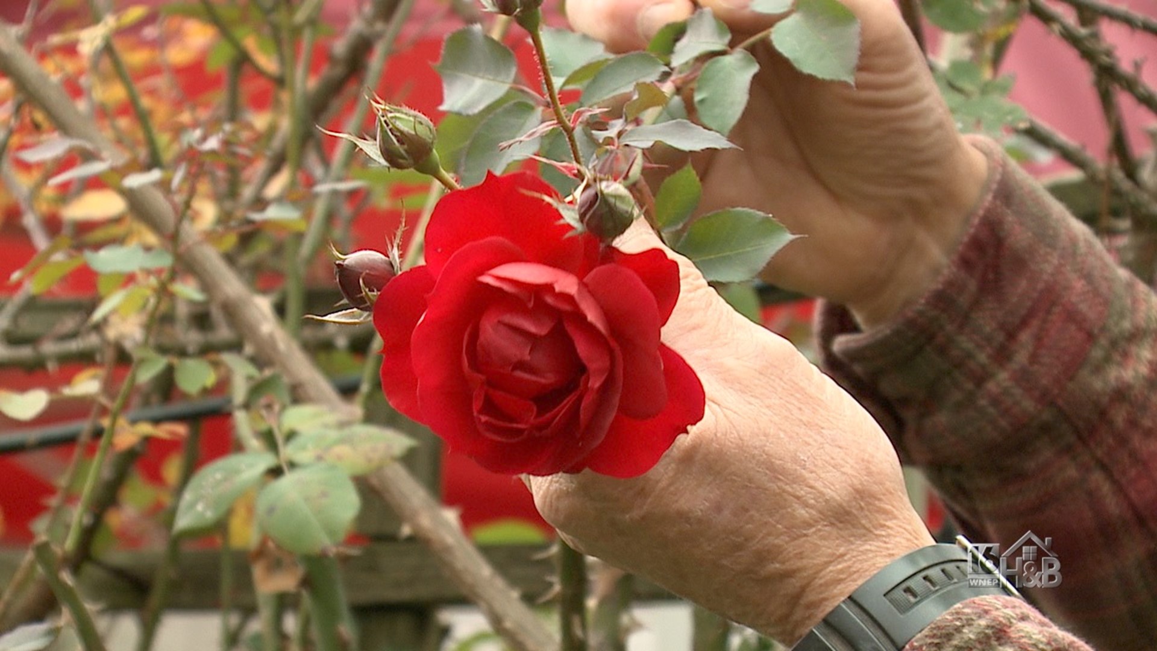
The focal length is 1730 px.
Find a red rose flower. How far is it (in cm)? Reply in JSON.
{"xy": [536, 340], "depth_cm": 43.7}
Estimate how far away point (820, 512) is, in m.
0.537
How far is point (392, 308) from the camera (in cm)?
45.8
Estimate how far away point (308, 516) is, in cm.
68.1
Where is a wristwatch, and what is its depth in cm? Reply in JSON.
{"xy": [905, 599], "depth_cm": 53.7}
